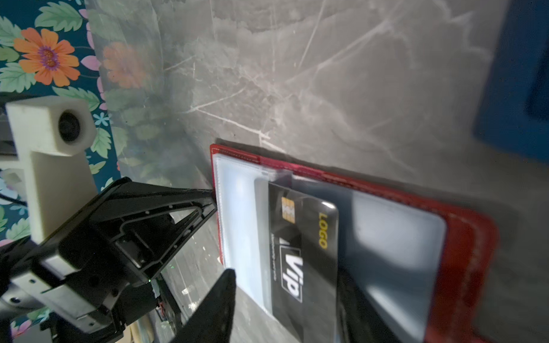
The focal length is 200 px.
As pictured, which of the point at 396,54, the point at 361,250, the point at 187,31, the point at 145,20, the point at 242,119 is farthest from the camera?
the point at 145,20

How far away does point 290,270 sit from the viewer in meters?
0.114

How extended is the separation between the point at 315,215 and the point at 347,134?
0.037 metres

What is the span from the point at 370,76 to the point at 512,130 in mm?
42

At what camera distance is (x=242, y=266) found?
0.160m

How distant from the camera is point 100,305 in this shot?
139mm

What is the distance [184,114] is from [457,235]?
0.660 feet

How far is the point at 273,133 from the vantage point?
11.4 centimetres

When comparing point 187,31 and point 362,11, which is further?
point 187,31

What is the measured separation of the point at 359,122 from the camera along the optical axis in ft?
0.264

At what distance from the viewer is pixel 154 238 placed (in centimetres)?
17.0

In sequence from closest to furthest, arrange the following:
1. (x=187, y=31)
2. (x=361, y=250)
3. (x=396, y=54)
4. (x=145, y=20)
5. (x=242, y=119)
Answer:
(x=396, y=54), (x=361, y=250), (x=242, y=119), (x=187, y=31), (x=145, y=20)

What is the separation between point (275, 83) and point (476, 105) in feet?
0.262

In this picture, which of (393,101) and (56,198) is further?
(56,198)

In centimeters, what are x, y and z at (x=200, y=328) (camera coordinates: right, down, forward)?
(-2.4, 4.8, 6.8)

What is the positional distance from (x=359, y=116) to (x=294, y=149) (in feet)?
0.120

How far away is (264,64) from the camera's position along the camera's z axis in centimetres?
10.8

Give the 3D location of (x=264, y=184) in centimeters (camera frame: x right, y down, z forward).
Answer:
(-0.6, 0.7, 11.9)

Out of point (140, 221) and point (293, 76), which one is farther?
point (140, 221)

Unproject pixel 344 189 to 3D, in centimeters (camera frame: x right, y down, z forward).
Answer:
(3.2, 0.8, 9.1)

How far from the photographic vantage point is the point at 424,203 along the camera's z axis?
7.1cm

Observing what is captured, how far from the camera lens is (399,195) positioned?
0.250 ft

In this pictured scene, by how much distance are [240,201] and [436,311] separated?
0.112 metres
